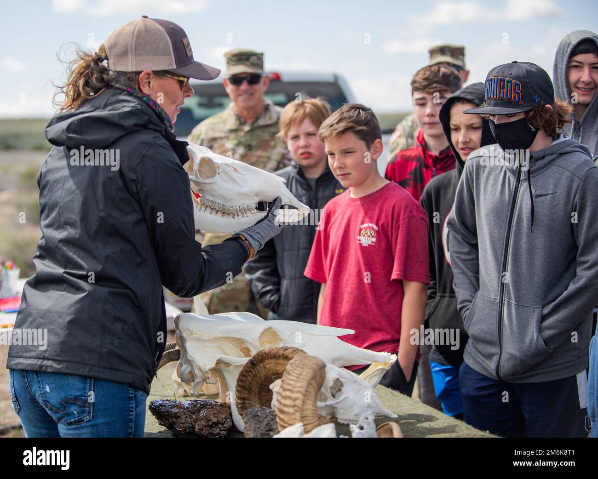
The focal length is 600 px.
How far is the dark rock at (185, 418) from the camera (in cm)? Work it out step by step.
Edge pixels: (149, 411), (232, 417)
Actual size ≈ 34.2 cm
Apparent size = sqrt((232 - 149)^2 + (417 - 411)^2) = 83 px
Distance = focal length * actual size / apparent size = 600 * 34.2 / 83 = 247.2 cm
